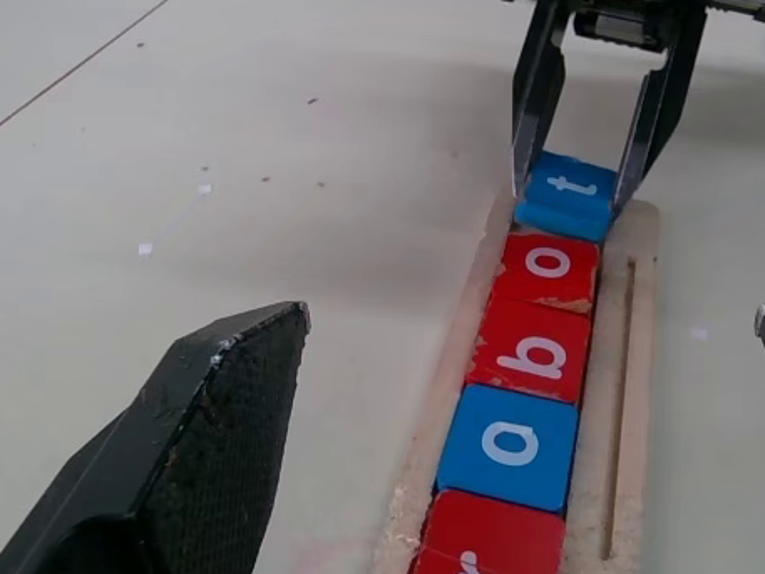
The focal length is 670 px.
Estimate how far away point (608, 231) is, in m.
0.23
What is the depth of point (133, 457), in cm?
6.2
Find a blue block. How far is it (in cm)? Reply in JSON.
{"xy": [509, 451], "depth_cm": 16.6}
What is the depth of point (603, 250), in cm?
22.6
